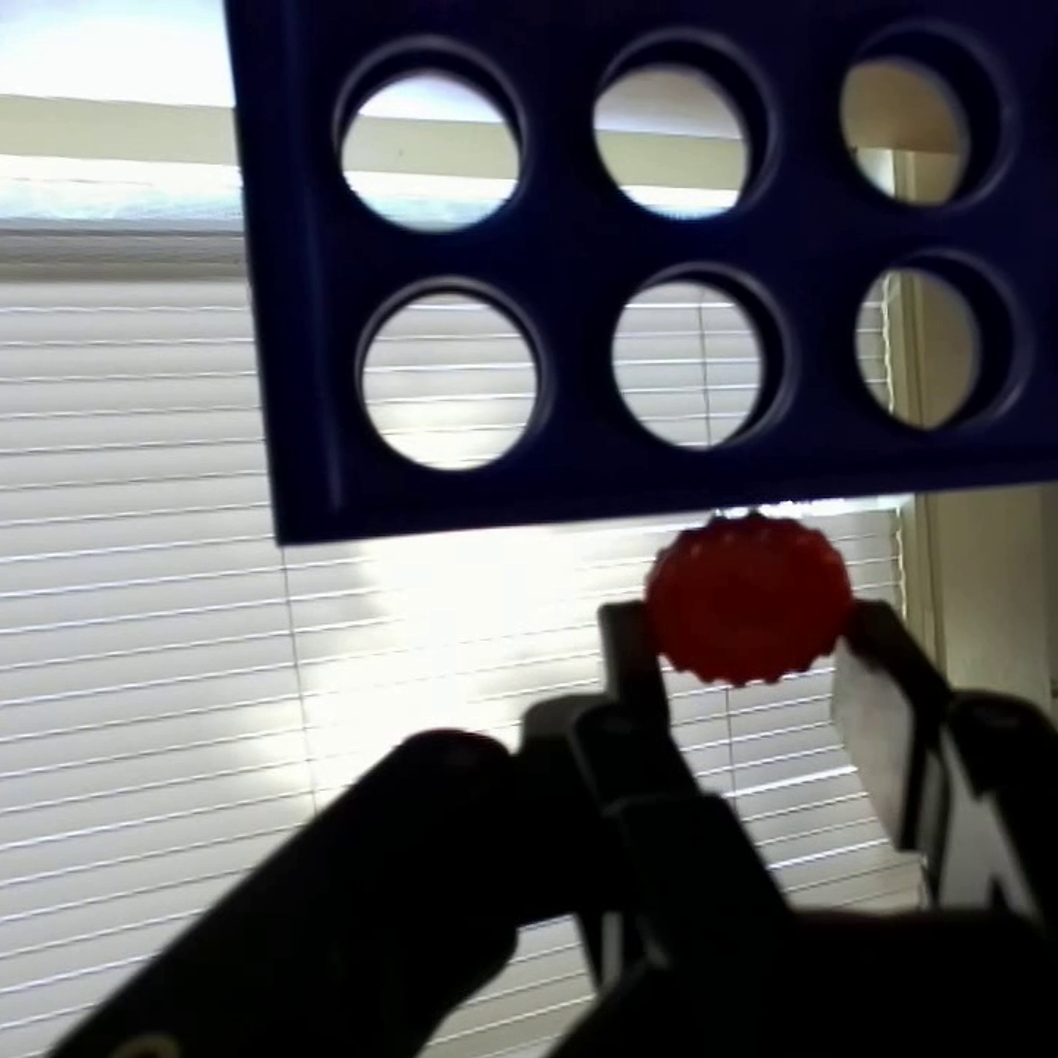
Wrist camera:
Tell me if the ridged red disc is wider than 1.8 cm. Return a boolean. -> true
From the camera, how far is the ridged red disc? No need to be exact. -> 16 cm
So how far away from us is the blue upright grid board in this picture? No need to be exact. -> 15 cm
